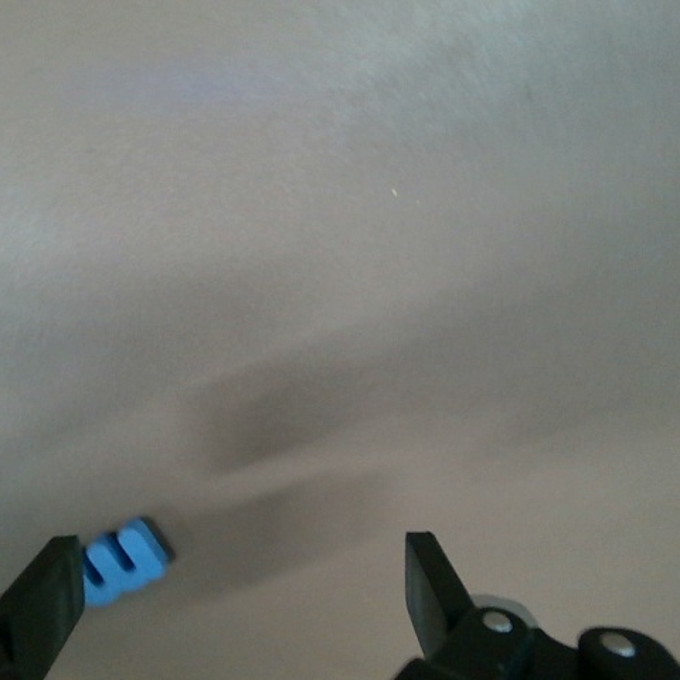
Operator: How far in front of the tool tip does the small blue letter at pixel (125, 560) sit along the approach axis, ignoring sideways offset? A rough figure will do.
Robot: Moving straight along its axis, the tool tip reaches the level of the small blue letter at pixel (125, 560) after 4 cm.
Operator: Does pointing the jaws straight at the small blue letter at pixel (125, 560) require an upward or a downward shift in the gripper camera image?
Robot: In the gripper's camera frame, the direction toward the small blue letter at pixel (125, 560) is down.
Operator: Should the hand be moved left or right to match up with the small blue letter at pixel (125, 560)?
Robot: The lateral correction needed for the small blue letter at pixel (125, 560) is to the left.
